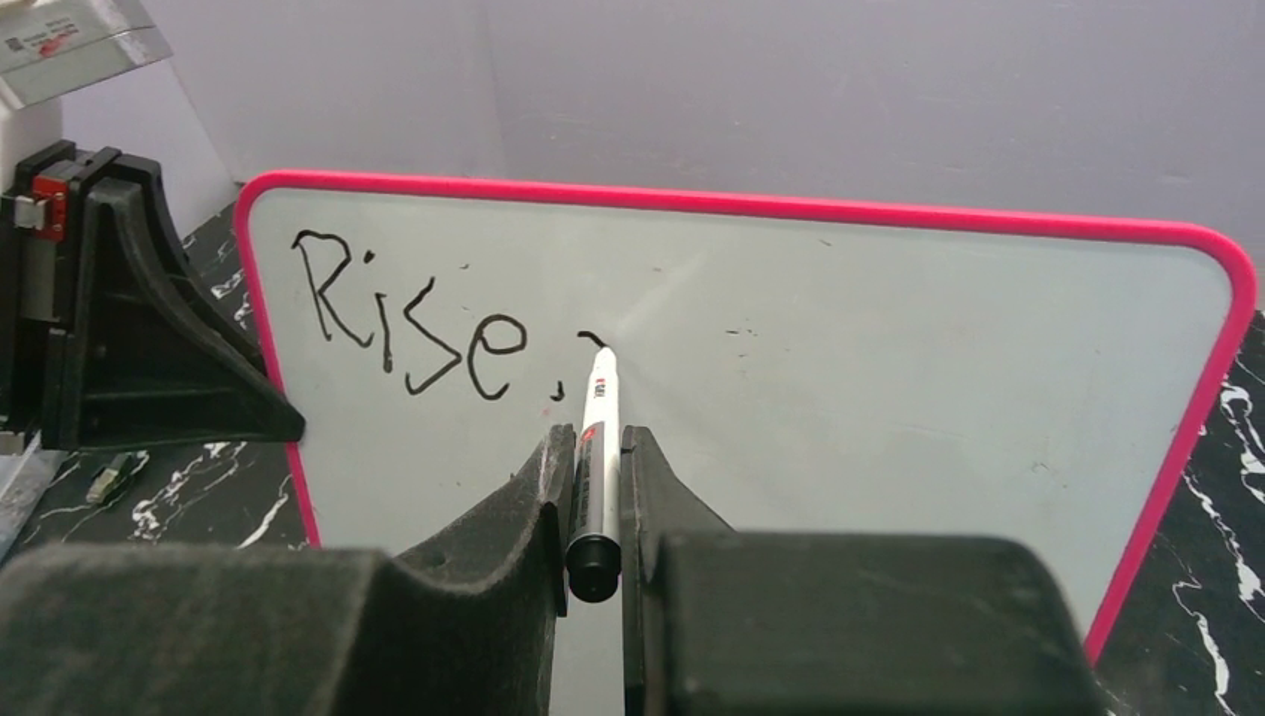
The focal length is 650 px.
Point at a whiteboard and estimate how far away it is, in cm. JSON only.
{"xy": [907, 369], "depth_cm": 21.9}
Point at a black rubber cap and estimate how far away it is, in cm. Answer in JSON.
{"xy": [598, 575], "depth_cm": 4.1}
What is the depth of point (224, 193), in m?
0.835
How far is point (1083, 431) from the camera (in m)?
0.214
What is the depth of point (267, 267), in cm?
25.6
